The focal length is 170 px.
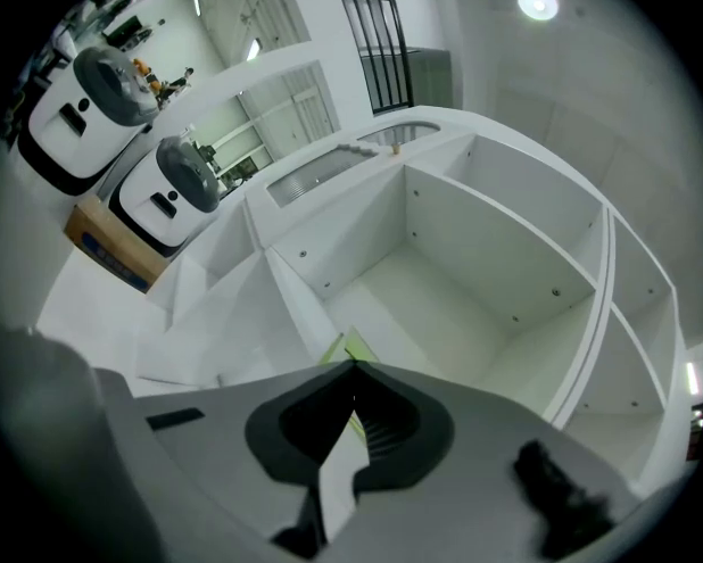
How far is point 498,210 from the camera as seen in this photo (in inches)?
7.88

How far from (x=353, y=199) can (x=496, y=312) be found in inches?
15.72

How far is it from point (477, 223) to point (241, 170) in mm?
6215

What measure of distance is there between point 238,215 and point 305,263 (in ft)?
0.97

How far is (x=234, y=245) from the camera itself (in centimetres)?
47.9

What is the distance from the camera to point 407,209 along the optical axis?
0.40 meters

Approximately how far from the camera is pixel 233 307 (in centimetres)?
30.8

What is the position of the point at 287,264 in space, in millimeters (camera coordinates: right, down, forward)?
(-119, -31, 307)

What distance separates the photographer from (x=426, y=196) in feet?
1.04

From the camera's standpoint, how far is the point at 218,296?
0.895ft

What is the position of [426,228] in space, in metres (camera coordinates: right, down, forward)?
(0.178, -0.128, 0.382)

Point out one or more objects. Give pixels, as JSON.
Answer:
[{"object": "book", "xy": [349, 349]}]

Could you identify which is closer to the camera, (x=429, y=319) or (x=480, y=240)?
(x=480, y=240)

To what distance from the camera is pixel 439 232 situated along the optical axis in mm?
353

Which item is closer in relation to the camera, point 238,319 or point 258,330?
point 238,319

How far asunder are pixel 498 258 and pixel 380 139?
0.44 metres

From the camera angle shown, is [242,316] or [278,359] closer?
[242,316]

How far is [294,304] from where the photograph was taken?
204 mm
